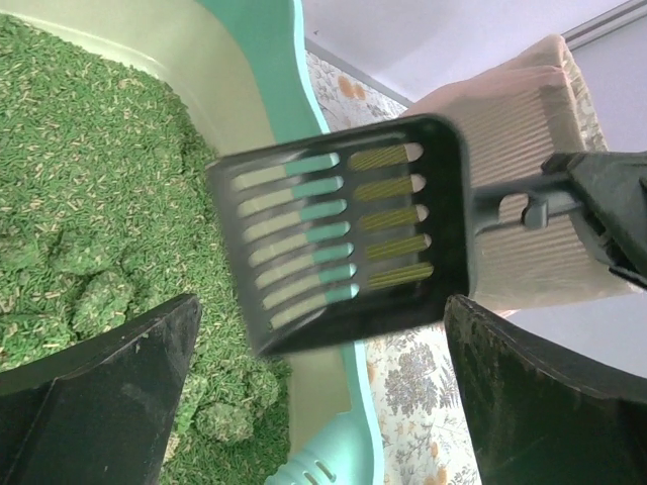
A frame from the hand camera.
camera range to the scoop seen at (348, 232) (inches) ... 8
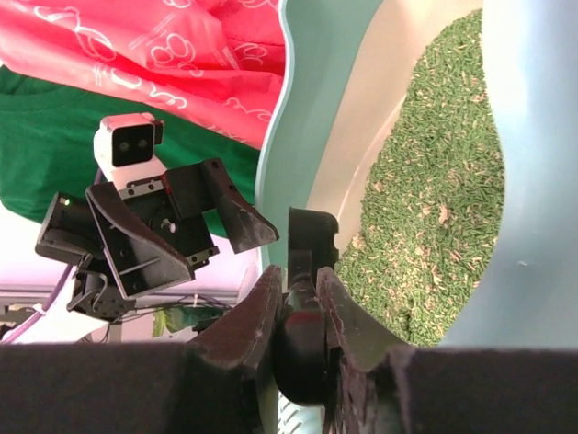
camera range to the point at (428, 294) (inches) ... 13
